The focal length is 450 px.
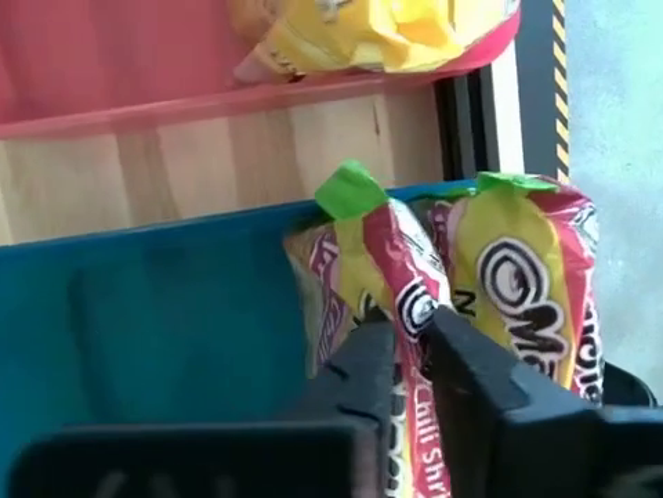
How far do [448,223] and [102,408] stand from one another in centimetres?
16.6

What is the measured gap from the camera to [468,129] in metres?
0.201

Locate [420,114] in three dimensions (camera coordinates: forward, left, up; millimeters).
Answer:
(209, -42, 64)

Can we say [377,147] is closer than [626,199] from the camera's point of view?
Yes

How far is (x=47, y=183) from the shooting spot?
18.7 cm

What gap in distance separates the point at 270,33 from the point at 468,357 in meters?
0.104

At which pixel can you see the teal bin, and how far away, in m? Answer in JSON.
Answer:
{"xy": [127, 318], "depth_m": 0.195}

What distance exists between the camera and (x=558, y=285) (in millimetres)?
106

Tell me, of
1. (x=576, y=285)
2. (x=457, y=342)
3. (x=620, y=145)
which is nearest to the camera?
(x=457, y=342)

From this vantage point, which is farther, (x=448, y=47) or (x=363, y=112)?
(x=363, y=112)

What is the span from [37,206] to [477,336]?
180 millimetres

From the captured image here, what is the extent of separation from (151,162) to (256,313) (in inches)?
3.03

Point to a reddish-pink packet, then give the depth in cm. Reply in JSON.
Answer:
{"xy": [383, 263], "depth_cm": 10.9}

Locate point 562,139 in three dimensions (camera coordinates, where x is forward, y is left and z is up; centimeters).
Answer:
(21.8, -11.8, 5.6)

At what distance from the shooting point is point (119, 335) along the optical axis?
7.68 inches

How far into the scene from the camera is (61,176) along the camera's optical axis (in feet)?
0.614

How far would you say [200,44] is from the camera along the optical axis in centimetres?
18.8

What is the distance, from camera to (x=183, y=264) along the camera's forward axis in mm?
195

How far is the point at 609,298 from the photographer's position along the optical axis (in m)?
1.217
